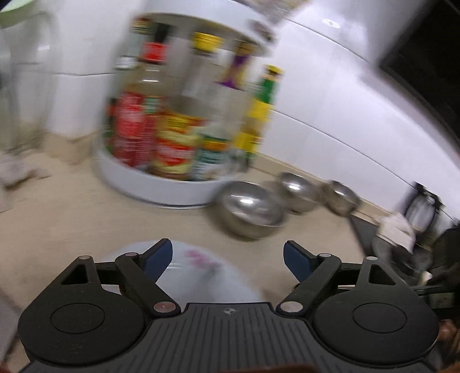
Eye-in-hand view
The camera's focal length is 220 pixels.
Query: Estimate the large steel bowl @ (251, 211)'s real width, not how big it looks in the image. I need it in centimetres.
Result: Close to 11.5 cm.
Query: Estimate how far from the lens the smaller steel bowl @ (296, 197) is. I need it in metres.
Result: Estimated at 0.407 m.
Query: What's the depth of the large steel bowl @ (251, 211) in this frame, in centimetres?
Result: Roughly 35.4 cm from the viewpoint.
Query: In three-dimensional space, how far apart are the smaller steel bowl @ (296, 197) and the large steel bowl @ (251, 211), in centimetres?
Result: Somewhere around 11.0 cm.
